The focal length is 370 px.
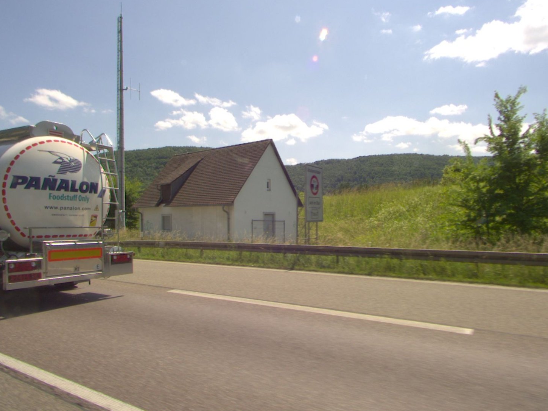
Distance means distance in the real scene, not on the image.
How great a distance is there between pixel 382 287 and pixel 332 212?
21.4 meters

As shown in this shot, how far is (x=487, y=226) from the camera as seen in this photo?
575 inches

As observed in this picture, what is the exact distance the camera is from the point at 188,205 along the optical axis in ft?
79.5

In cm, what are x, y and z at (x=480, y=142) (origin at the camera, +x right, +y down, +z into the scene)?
(848, -249, 1527)

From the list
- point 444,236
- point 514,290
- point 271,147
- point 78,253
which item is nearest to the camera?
point 78,253

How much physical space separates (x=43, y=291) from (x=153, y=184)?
22.0 m

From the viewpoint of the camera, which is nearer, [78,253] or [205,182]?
[78,253]

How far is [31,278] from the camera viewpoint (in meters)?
6.06

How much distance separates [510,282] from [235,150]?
2032 cm

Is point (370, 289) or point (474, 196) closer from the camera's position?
point (370, 289)

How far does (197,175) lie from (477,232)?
18331mm

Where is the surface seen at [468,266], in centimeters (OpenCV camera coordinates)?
(533, 161, 1010)

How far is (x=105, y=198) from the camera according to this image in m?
7.56

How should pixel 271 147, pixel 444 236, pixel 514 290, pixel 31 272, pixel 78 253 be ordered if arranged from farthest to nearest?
pixel 271 147 → pixel 444 236 → pixel 514 290 → pixel 78 253 → pixel 31 272

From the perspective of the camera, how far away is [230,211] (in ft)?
74.2

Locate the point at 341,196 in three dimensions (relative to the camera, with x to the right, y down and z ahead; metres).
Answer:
(5.88, -0.71, 32.32)

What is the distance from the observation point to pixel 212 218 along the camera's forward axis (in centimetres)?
2367

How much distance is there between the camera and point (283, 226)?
26.2m

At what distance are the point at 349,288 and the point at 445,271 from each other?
125 inches

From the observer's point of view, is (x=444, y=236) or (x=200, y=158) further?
(x=200, y=158)

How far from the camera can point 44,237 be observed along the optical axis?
22.0 ft

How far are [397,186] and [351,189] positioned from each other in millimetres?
5050

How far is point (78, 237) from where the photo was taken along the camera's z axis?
23.4 ft
